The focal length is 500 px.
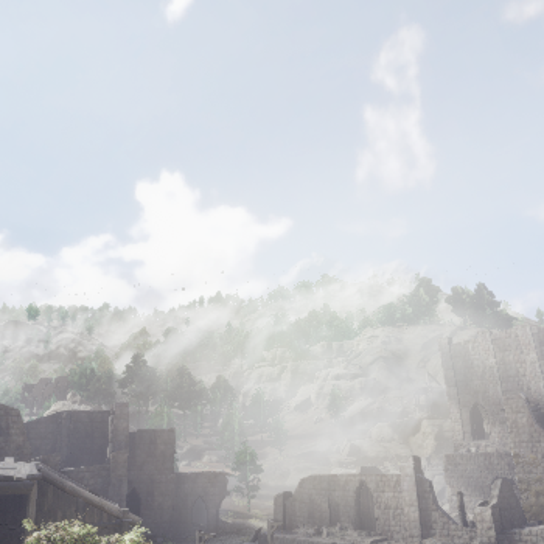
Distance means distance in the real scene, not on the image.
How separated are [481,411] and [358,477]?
88.1ft

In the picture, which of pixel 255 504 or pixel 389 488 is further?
pixel 255 504

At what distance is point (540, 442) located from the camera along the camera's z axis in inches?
1719

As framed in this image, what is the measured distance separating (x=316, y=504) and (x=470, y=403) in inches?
913

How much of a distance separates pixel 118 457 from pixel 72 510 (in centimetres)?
1169

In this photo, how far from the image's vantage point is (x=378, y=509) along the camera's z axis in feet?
136

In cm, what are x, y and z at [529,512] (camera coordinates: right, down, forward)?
(2158, 2046, 4290)

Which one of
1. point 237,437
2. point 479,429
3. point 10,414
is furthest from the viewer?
point 237,437

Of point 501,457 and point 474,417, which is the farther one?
point 474,417

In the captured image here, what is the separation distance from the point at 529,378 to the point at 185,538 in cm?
3932

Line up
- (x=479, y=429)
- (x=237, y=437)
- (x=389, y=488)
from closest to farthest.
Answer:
(x=389, y=488), (x=479, y=429), (x=237, y=437)

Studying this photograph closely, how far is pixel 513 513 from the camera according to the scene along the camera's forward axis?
38.8 meters

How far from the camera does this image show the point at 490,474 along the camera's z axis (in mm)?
51108

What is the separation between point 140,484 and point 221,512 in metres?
15.1

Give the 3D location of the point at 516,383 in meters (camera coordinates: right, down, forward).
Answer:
(26.27, 12.23, 55.01)

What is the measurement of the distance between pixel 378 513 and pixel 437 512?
522cm

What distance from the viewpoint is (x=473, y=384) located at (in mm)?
58144

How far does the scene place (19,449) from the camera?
36168 mm

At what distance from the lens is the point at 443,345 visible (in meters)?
61.3

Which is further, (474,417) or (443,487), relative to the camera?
(443,487)

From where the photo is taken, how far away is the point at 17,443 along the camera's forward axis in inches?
1428

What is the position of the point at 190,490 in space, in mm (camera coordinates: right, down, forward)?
(-8787, 23307, 51945)

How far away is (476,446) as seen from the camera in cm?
5406
